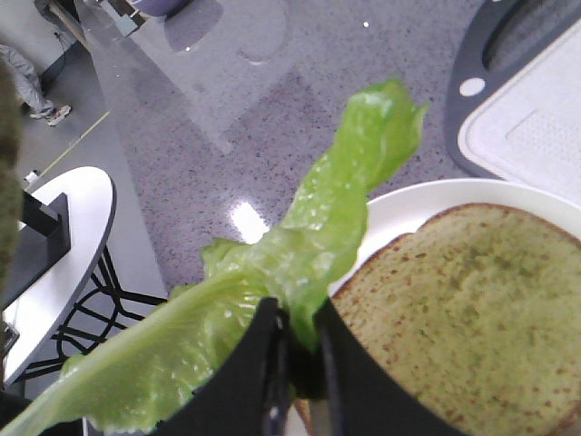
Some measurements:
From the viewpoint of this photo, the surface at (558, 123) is 241 millimeters away.
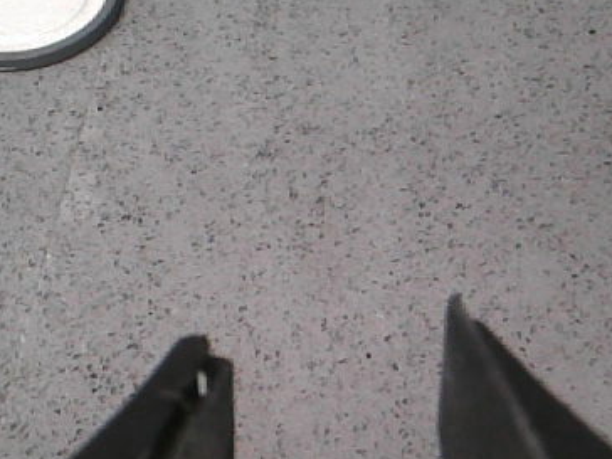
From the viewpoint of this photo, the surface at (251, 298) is 317 millimeters away.
